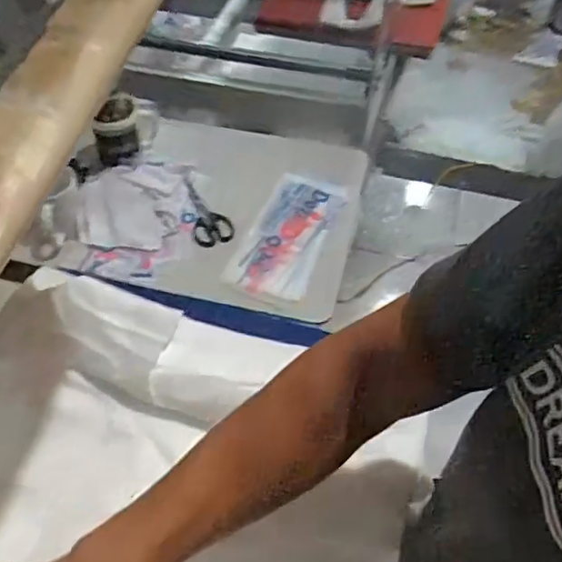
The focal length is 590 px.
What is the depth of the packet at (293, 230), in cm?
96.5
